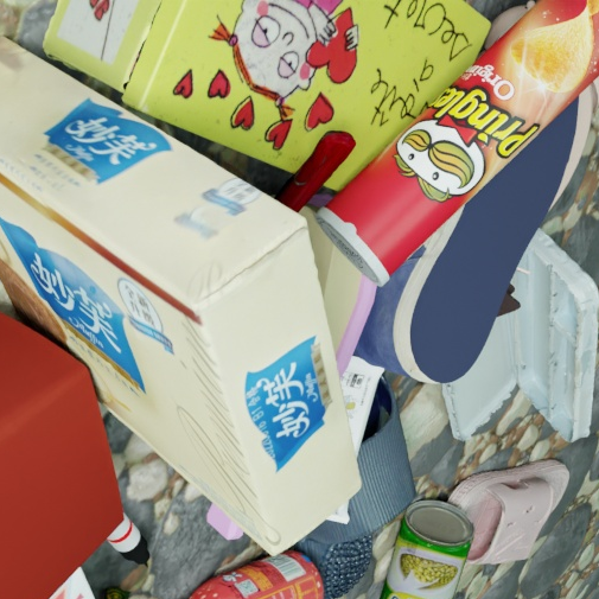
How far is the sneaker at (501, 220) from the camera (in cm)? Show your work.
Opposite edges: (598, 76), (443, 383)
True size across the view ≈ 21.7 cm
Apparent size = √((598 - 443)² + (383 - 76)²) = 344 px
Focal length ≈ 1090 px
Depth = focal length × true size / apparent size = 1090 × 21.7 / 344 = 68.8 cm
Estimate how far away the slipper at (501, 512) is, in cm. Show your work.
Opposite edges: (448, 496), (562, 496)
True size across the view ≈ 11.6 cm
Apparent size = 562 - 448 = 114 px
Depth = focal length × true size / apparent size = 1090 × 11.6 / 114 = 110.9 cm
